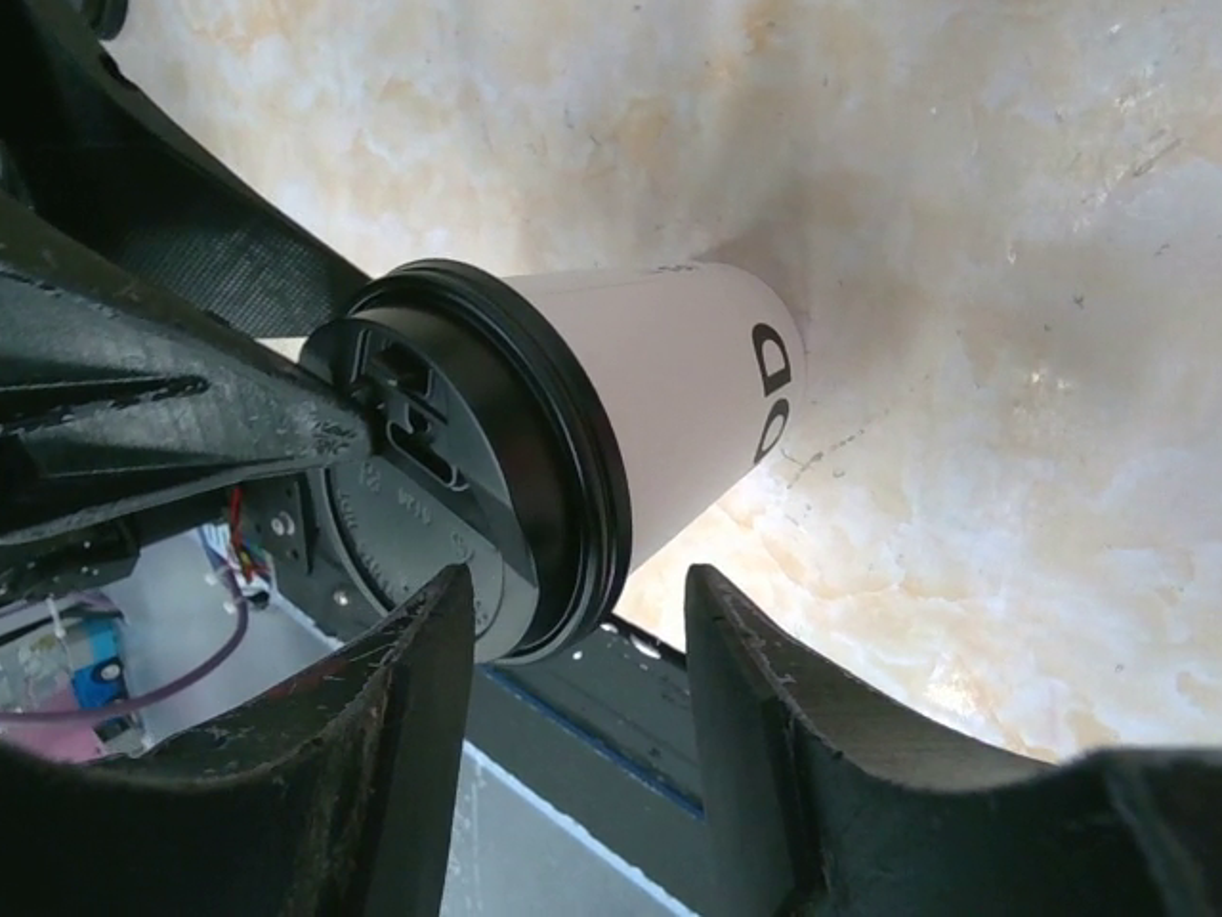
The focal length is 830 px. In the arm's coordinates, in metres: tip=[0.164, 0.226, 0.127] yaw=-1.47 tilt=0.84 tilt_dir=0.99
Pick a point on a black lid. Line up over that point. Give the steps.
Black lid: at (485, 488)
Going straight down, the gripper lands at: (606, 563)
Gap right in the picture ≈ -0.019 m
Gap up in the picture ≈ 0.014 m
Picture right, in the arm's axes = (cos(yaw), sin(yaw)) = (cos(-1.47), sin(-1.47)) = (0.101, -0.995)
Picture up, in the arm's axes = (-sin(yaw), cos(yaw)) = (0.995, 0.101)
Move = gap right × picture right + gap up × picture up = -0.019 × (0.101, -0.995) + 0.014 × (0.995, 0.101) = (0.012, 0.020) m
New position = tip + move = (0.164, 0.226) + (0.012, 0.020) = (0.176, 0.246) m
Length of the move = √(0.012² + 0.020²) = 0.023 m
Lined up before moving (within 0.02 m)? 0.023 ≥ 0.02, so no
